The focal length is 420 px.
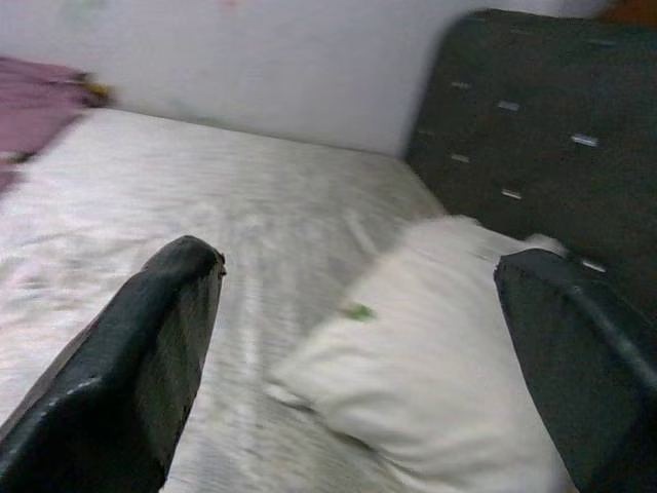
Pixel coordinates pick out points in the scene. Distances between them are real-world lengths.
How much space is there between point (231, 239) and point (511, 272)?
0.814 meters

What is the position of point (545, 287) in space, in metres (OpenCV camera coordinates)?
(0.043, 0.009, 0.082)

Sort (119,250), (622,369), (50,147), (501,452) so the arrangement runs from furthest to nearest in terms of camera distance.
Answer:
(50,147) > (119,250) > (501,452) > (622,369)

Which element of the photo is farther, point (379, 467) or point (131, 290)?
point (379, 467)

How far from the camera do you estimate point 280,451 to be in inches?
20.04

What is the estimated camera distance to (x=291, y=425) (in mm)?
541

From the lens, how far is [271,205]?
104.0cm

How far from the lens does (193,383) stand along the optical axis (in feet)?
0.286

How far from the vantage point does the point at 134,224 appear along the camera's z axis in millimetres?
848

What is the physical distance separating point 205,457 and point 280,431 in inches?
3.72

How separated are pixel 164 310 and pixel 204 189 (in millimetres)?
1016

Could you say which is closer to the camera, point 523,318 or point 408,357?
point 523,318

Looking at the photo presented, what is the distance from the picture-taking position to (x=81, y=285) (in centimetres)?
67.2

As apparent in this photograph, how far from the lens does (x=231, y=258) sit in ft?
2.686

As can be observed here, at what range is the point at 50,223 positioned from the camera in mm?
792

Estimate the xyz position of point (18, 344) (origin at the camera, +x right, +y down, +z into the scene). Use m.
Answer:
(-0.405, 0.132, 0.555)

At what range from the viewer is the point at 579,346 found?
0.072 meters

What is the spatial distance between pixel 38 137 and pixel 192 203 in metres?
0.453

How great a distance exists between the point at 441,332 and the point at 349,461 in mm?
197

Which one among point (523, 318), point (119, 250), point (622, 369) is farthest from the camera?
point (119, 250)

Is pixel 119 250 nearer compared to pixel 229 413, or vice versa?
pixel 229 413

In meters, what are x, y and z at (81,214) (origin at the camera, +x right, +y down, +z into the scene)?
(-0.490, -0.060, 0.840)

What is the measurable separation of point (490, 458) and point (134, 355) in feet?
1.566
